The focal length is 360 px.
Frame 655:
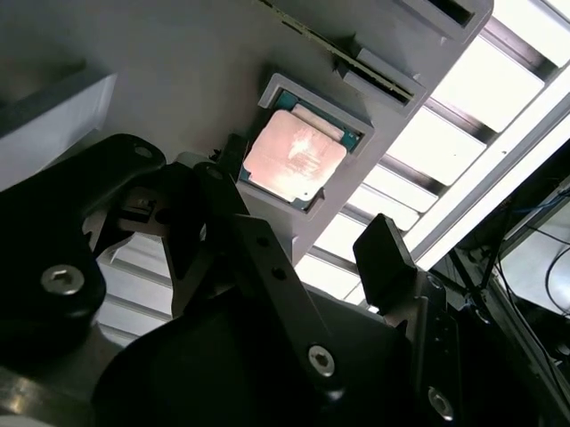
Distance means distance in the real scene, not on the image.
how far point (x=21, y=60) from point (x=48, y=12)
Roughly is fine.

3 centimeters

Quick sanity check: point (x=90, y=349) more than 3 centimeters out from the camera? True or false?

true

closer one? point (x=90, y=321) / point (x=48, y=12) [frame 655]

point (x=90, y=321)

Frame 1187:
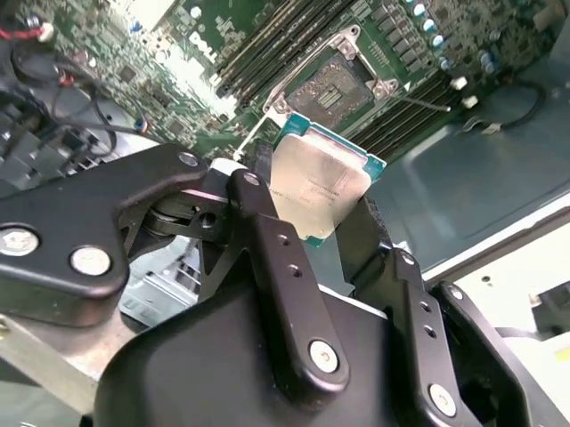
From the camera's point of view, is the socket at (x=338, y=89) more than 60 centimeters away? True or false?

false

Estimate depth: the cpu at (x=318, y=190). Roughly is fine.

15 centimeters

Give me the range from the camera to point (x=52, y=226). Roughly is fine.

6 centimeters

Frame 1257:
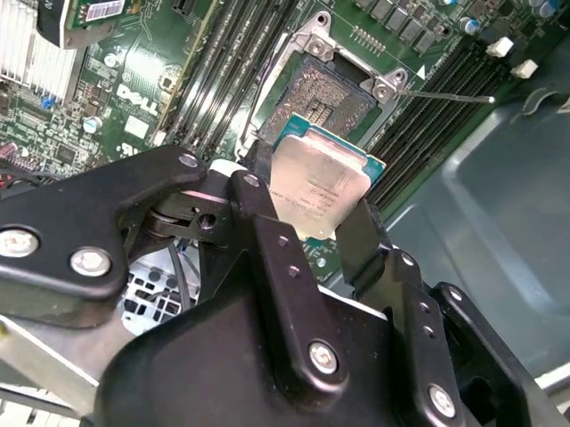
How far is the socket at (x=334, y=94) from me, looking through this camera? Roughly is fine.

21 centimeters

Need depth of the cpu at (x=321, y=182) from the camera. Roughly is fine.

15 centimeters

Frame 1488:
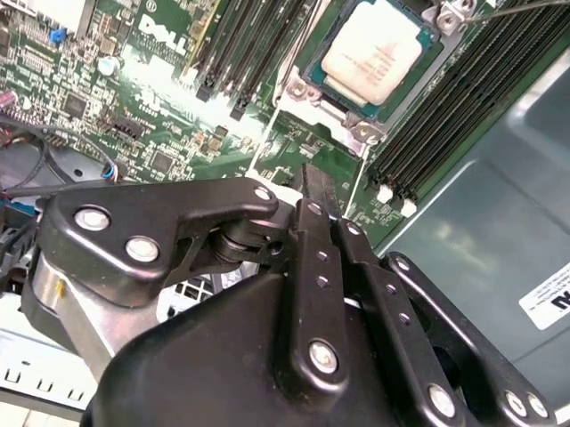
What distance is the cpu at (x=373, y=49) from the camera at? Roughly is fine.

19 centimeters

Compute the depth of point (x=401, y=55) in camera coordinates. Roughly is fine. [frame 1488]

19 centimeters

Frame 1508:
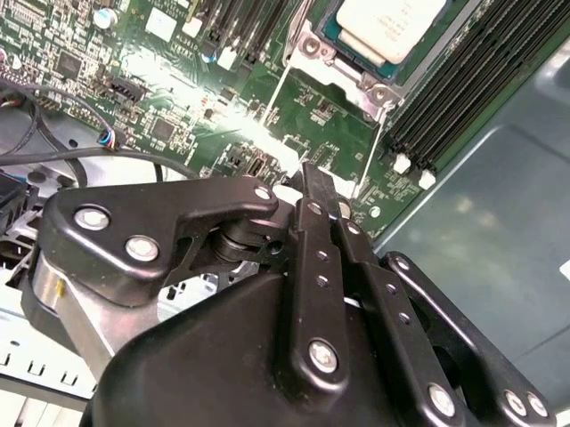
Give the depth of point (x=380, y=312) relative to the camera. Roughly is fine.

8 centimeters

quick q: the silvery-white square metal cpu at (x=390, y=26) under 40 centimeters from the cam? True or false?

true

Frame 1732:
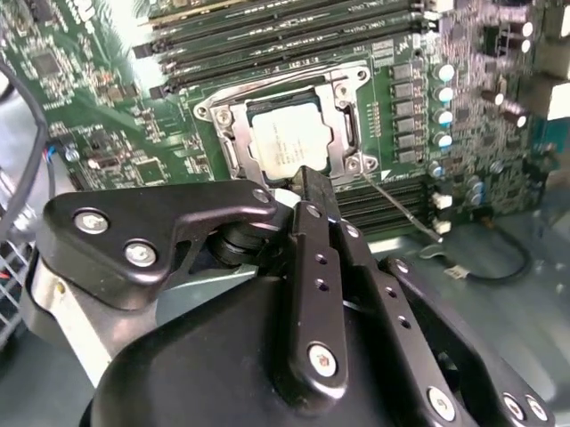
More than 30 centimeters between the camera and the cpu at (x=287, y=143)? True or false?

false

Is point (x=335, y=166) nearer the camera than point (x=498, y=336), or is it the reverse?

point (x=498, y=336)

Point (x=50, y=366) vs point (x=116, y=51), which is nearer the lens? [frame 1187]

point (x=50, y=366)

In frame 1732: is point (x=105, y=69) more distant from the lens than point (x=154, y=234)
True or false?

true

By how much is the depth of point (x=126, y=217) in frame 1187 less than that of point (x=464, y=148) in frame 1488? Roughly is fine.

14 centimeters

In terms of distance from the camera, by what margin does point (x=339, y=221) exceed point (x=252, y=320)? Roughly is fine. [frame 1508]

6 centimeters

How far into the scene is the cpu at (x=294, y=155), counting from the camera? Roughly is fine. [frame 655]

18 centimeters

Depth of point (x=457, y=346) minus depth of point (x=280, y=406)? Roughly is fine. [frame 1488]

4 centimeters

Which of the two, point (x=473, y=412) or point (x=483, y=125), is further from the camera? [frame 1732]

point (x=483, y=125)

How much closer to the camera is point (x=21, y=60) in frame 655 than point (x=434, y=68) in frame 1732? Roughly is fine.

3 centimeters

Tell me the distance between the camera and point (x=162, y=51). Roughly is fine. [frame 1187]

29 centimeters

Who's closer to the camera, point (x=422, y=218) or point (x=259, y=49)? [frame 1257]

point (x=259, y=49)

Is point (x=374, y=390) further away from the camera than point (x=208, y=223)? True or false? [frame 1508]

false

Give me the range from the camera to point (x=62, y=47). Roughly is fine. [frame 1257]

14 centimeters

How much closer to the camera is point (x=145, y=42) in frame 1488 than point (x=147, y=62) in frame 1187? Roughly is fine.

10 centimeters

